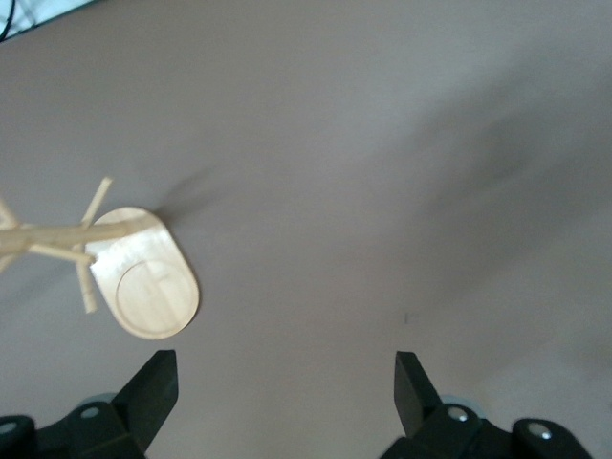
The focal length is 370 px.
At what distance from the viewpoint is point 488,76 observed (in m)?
0.643

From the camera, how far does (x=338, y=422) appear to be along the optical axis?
25.39 inches

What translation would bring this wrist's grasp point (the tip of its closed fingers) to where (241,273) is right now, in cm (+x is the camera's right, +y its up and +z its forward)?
(-10.2, -0.3, 45.1)

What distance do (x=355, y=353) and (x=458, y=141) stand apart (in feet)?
1.347

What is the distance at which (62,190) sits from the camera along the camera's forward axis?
0.580 m

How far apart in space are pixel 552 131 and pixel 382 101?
1.037ft

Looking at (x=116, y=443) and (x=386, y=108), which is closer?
(x=116, y=443)

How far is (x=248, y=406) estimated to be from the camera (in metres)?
0.627

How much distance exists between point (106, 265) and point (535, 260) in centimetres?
73.7

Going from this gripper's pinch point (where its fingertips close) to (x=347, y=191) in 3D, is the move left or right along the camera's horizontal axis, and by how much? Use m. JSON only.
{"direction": "right", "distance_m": 0.075}

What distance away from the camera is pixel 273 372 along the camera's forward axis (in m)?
0.629

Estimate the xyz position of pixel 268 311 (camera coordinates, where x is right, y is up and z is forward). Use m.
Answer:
(-0.069, -0.130, 0.623)

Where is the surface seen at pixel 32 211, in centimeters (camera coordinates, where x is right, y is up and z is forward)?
(-43.4, 3.4, 57.7)

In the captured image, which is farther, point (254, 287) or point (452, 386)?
point (452, 386)

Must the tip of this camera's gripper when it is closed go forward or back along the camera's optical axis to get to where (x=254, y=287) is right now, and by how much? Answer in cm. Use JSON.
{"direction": "forward", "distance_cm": 45.4}

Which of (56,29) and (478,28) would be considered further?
(478,28)

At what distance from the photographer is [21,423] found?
98 millimetres

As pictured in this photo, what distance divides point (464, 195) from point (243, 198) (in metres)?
0.382

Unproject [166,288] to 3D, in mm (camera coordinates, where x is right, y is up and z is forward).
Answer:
(-229, -88, 595)

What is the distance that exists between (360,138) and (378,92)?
0.275 ft

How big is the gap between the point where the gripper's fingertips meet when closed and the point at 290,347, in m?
0.484

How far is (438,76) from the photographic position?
0.634 m

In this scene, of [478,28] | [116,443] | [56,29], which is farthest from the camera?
[478,28]

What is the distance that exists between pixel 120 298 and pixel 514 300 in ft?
2.232

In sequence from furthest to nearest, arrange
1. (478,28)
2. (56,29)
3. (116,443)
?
(478,28)
(56,29)
(116,443)

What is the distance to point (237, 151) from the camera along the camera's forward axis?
60.5 centimetres

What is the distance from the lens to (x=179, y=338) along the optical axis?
1.998ft
